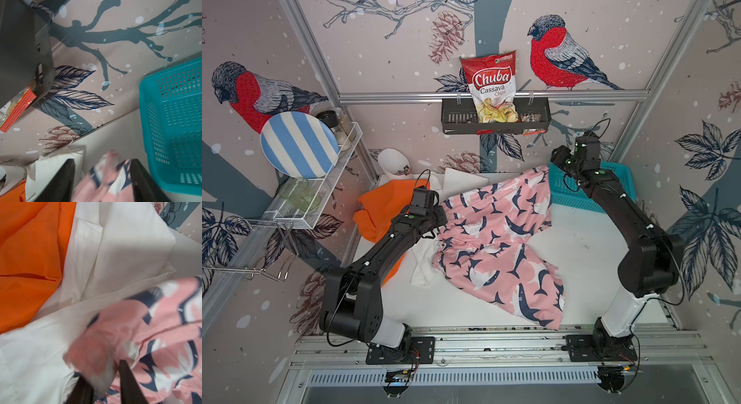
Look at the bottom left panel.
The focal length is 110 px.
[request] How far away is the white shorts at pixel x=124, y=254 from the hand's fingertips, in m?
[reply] 0.20 m
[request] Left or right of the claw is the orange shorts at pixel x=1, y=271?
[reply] Left
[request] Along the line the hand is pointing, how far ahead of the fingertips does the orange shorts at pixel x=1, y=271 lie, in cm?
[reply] 11 cm
